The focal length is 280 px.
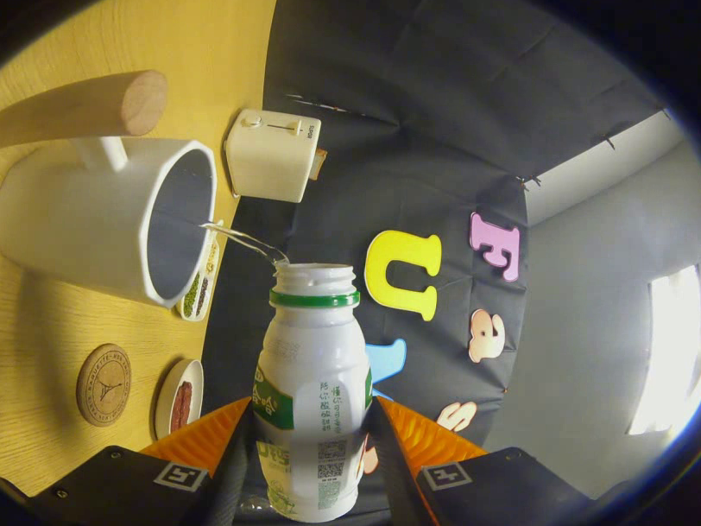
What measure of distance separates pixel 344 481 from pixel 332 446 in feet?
0.12

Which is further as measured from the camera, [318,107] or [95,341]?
[318,107]

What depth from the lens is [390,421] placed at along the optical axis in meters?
0.10

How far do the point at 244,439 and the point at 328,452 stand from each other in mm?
38

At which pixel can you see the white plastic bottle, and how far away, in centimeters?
[311,400], 9.8 centimeters

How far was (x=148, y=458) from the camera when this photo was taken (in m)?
0.05

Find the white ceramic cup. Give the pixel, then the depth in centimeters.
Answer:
(104, 218), 6.5 centimeters

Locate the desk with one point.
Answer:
(17, 331)

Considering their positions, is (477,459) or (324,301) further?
(324,301)

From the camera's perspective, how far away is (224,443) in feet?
0.26

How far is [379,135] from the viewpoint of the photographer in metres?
0.97

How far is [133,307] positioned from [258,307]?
540mm

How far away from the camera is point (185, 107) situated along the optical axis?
0.23 m

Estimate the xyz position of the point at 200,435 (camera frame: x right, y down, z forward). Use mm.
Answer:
(-58, 79, 81)

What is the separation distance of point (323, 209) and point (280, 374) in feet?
2.64

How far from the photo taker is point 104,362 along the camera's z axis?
0.15 m

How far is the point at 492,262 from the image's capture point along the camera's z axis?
1.03 metres

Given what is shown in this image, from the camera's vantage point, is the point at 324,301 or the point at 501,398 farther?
the point at 501,398

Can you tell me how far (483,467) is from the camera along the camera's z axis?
5.9 centimetres

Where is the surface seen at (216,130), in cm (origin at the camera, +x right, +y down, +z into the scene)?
(-19.4, -23.9, 35.4)
